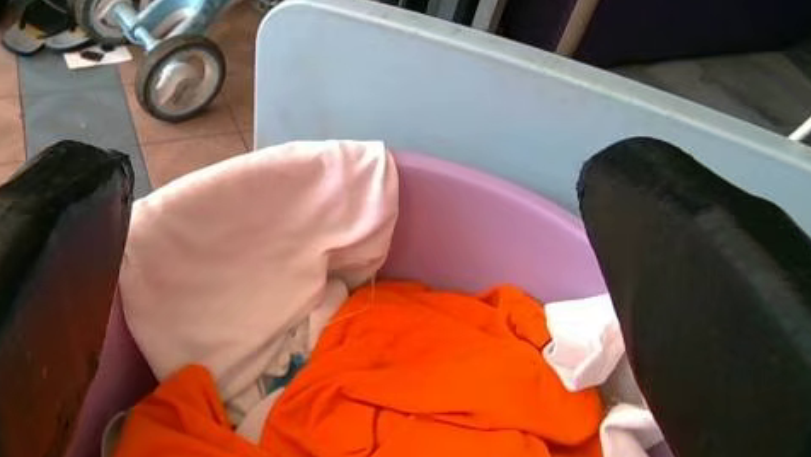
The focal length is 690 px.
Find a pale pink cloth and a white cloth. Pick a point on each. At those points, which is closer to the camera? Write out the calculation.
Pale pink cloth: pixel (246, 248), depth ≈ 38.8 cm
White cloth: pixel (586, 350), depth ≈ 34.9 cm
Comparison: 34.9 < 38.8
Closer to the camera: white cloth
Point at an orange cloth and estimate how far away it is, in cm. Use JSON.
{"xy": [426, 423], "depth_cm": 34.2}
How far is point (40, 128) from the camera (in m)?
1.23
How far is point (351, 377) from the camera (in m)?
0.37
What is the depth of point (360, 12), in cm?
43.6
